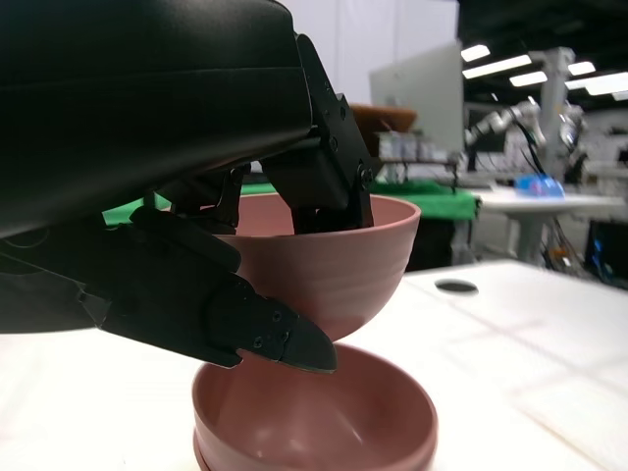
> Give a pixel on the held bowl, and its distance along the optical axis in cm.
(334, 265), 13.2 cm
